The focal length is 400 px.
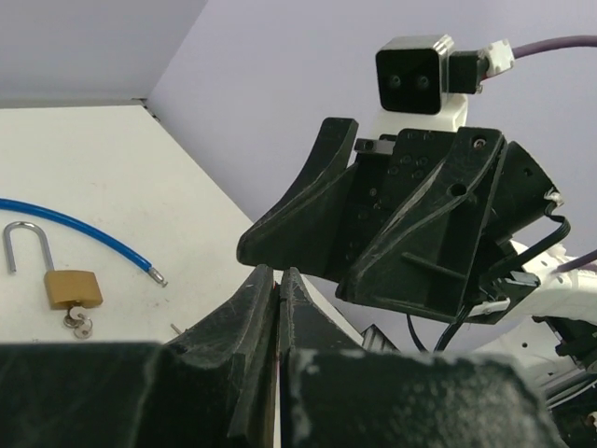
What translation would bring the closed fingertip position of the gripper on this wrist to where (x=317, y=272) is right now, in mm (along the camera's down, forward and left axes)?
(10, 90, -19)

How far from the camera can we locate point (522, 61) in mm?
720

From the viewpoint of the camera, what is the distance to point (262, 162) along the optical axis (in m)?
0.889

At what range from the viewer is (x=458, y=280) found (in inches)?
7.91

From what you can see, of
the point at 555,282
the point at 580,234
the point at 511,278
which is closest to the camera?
the point at 511,278

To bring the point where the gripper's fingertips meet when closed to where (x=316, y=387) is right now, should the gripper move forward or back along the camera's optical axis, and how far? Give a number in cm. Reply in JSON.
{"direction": "back", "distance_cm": 11.7}

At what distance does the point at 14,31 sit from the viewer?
562 mm

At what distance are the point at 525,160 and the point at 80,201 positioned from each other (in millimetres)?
569

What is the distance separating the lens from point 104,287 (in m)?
0.518

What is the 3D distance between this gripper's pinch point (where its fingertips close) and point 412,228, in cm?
6.6

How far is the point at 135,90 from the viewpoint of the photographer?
88.8 cm

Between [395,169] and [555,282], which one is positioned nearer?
[395,169]

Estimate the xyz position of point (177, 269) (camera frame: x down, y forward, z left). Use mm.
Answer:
(71, 626, 189)

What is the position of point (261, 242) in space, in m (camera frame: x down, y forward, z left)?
(0.009, 0.191, 0.018)

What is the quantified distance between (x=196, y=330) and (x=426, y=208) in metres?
0.132

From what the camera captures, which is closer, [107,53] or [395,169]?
[395,169]

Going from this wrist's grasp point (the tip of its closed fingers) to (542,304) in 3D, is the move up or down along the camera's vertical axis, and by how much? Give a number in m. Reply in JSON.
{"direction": "down", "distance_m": 0.057}

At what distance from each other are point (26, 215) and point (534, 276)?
1.897 feet

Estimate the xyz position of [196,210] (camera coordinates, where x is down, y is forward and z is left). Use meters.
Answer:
(-0.026, 0.763, 0.194)

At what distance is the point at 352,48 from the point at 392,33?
0.253 ft

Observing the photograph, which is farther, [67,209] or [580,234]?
[580,234]

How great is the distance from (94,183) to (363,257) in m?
0.588

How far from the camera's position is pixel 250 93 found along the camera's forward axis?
85.9 cm

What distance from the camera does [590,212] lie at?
2.463ft

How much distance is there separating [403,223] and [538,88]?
709 mm

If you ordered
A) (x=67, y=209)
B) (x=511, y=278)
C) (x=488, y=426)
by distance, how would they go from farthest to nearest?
(x=67, y=209) → (x=511, y=278) → (x=488, y=426)

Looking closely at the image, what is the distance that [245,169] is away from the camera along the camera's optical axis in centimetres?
90.6
